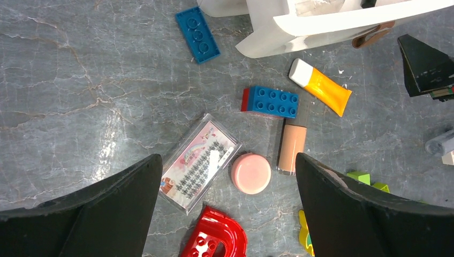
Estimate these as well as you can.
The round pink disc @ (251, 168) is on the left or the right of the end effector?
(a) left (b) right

(b) right

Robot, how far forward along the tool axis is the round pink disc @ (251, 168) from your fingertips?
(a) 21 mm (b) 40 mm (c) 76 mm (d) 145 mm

(c) 76 mm

